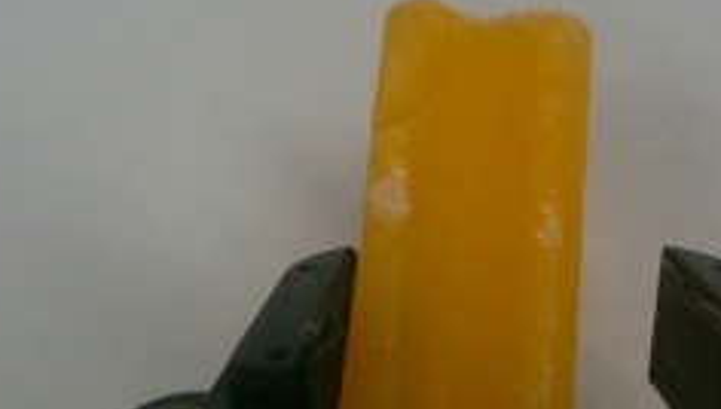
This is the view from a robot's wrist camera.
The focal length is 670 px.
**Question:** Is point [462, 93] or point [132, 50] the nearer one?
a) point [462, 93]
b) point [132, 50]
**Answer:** a

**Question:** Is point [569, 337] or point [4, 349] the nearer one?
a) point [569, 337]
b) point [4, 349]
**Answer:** a

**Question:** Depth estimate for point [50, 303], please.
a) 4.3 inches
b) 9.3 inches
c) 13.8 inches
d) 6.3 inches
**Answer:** d

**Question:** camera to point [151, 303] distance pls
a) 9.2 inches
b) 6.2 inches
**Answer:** b

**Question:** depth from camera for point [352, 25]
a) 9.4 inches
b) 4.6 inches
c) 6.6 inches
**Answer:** c

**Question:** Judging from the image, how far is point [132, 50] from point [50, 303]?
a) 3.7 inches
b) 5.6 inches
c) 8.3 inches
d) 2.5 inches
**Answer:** d

